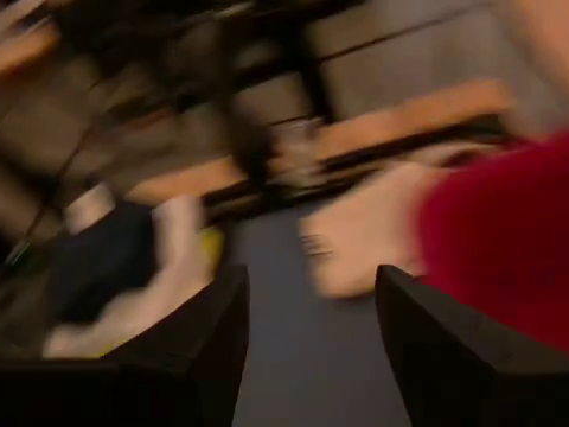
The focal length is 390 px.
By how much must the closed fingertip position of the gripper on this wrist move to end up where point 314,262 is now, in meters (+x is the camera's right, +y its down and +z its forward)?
(0.037, 0.053, 0.459)

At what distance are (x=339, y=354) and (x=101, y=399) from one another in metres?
0.470

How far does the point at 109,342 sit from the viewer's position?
497mm

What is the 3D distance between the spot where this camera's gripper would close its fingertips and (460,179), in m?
0.262

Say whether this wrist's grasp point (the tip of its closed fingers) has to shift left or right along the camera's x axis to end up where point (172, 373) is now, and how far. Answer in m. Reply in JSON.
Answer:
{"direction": "left", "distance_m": 0.023}

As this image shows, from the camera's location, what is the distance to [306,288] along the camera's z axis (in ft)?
1.796

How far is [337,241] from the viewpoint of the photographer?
1.811 feet

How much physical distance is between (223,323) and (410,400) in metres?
0.045

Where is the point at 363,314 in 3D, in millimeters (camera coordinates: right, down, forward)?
(100, 129, 492)

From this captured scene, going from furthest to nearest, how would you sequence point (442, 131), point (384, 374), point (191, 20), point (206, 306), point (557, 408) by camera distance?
point (442, 131), point (384, 374), point (191, 20), point (206, 306), point (557, 408)

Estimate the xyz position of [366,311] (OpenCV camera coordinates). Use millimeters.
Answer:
(104, 125, 492)

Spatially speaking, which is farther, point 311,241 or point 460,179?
point 311,241

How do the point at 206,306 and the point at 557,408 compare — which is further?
the point at 206,306

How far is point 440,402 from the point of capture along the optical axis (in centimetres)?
7.4

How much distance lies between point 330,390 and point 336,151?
1.325 feet

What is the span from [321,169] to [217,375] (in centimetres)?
61.1

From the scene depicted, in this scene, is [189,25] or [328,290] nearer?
[189,25]

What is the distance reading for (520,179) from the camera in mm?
321

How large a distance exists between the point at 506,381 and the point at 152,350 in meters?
0.053

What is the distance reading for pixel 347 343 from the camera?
47.6 cm

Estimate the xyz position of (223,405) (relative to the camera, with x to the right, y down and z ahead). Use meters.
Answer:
(-0.013, 0.042, 0.083)

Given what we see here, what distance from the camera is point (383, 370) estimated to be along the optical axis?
1.445ft

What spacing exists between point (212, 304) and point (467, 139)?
61.3cm

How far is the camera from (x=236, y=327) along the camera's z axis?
93 millimetres

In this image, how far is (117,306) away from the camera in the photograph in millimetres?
517

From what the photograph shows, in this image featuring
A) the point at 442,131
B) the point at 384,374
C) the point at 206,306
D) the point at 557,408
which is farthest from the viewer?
the point at 442,131

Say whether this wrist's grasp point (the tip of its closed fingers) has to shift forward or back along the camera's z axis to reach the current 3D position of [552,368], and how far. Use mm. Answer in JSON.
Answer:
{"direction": "back", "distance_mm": 51}
